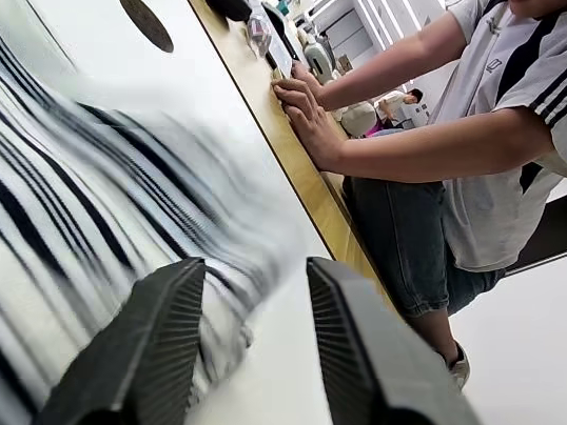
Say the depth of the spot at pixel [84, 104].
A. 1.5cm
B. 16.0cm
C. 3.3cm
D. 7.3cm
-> B. 16.0cm
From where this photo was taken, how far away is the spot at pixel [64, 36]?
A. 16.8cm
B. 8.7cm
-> A. 16.8cm
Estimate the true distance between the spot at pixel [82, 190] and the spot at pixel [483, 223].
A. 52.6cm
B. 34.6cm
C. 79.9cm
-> C. 79.9cm
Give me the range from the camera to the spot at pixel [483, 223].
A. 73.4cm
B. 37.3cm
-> A. 73.4cm
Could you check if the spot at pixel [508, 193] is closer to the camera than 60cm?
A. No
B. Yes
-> A. No
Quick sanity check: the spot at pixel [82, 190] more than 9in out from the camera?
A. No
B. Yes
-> A. No
